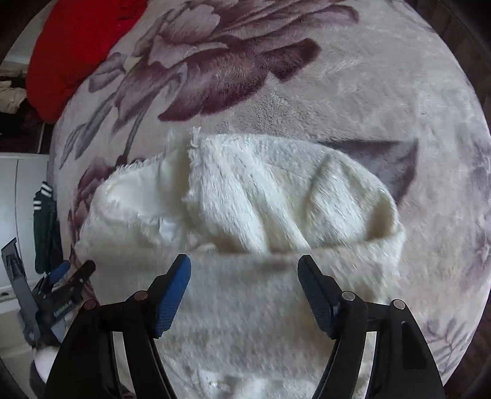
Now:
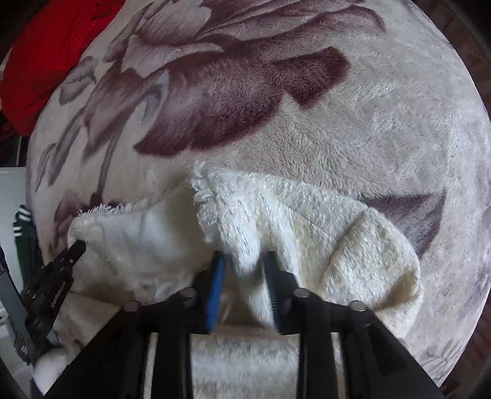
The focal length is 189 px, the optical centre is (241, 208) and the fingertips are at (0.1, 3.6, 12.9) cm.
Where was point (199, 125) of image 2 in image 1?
[207, 97]
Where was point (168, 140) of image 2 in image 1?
[185, 109]
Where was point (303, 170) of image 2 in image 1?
[280, 121]
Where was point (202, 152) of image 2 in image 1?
[208, 115]
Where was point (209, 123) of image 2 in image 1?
[215, 95]
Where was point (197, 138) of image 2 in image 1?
[206, 106]
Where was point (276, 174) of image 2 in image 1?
[261, 125]
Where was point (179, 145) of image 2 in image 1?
[193, 112]
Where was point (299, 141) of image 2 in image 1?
[278, 103]
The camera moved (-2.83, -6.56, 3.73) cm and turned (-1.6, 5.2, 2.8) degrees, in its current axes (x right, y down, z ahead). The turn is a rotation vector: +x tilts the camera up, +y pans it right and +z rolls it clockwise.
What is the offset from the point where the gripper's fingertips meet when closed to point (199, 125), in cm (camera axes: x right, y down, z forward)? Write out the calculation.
Match in image 1: (207, 97)
Lens distortion: too large to triangulate
Depth: about 16.2 cm
Right of the camera: about -4.0 cm
Down from the camera: about -7.8 cm
From the fingertips = (right, down, depth) - fingertips = (-4.0, -7.8, 16.2) - (0.1, 3.6, 12.9) = (-4.1, -11.4, 3.3) cm
Between the fingers? no
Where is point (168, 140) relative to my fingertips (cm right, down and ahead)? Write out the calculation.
Match in image 1: (185, 109)
Lens distortion: too large to triangulate
Depth: about 17.2 cm
Right of the camera: about -7.4 cm
Down from the camera: about -6.9 cm
From the fingertips = (right, down, depth) - fingertips = (-7.4, -6.9, 17.2) - (0.1, 3.6, 12.9) = (-7.5, -10.5, 4.3) cm
Between the fingers? no
